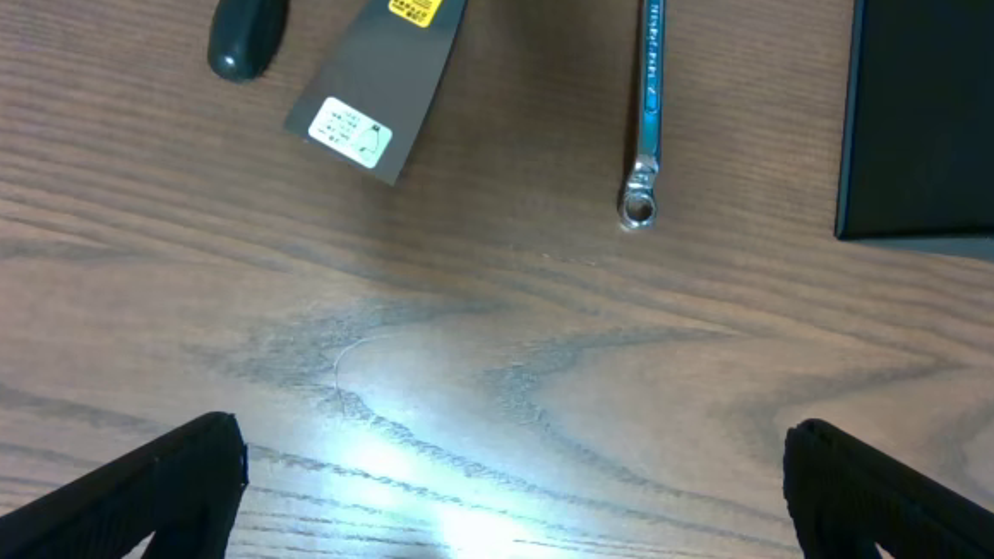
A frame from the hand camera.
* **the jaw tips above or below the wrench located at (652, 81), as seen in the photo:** below
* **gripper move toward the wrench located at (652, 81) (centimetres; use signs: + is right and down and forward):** (6, -3, 17)
